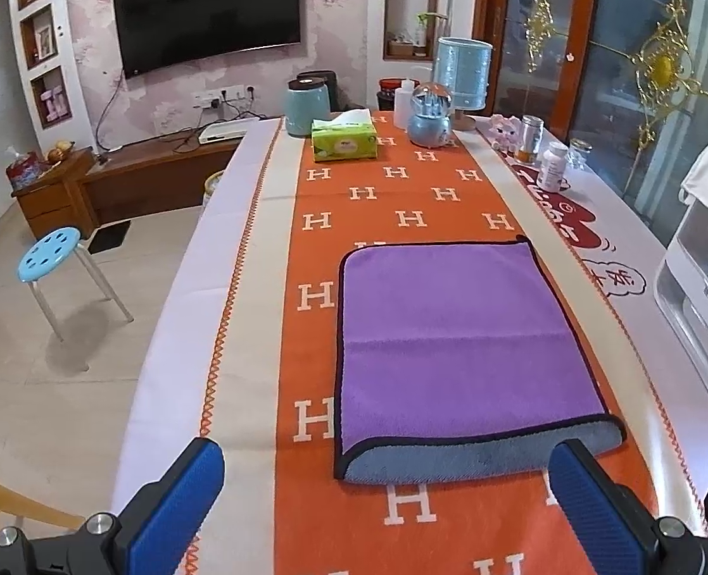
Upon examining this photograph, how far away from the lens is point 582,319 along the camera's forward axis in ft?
1.487

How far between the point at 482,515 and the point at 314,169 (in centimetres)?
68.4

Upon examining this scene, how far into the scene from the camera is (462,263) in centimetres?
53.1

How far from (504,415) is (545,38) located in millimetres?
1315

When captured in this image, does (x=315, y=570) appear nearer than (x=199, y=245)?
Yes

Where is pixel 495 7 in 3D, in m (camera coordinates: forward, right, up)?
(1.308, 0.581, 1.261)

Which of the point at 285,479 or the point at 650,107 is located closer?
the point at 285,479

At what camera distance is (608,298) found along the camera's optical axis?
0.485 metres

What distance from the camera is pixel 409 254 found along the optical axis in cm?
54.7

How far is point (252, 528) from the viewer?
282 mm

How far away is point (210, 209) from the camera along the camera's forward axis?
67.6cm

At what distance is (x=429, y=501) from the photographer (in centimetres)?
29.8

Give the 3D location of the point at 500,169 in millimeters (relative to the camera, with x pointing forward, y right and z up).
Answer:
(786, 315, 267)

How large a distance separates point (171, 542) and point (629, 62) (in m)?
1.076

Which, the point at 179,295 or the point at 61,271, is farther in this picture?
the point at 61,271

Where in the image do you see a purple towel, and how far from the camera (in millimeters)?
(448, 347), 422 millimeters

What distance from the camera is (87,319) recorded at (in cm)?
153.9

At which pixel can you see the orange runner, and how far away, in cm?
[417, 568], 25.3 cm

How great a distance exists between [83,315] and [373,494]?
1.833 metres
